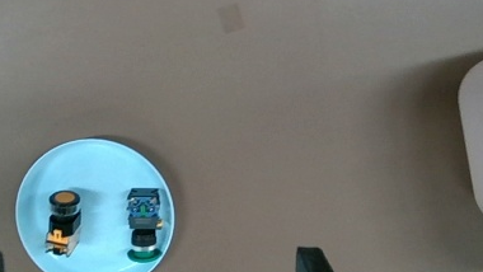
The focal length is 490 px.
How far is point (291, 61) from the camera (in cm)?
55.3
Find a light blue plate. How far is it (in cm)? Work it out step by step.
Location: (94, 168)
Edges: (17, 214), (173, 214)
Span in the image = 173 - 17 = 156 px
Physical span ≈ 18.3 cm
Depth = focal length * physical span / span in the image = 490 * 18.3 / 156 = 57.5 cm
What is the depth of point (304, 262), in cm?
14.0
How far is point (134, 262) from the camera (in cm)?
58.5
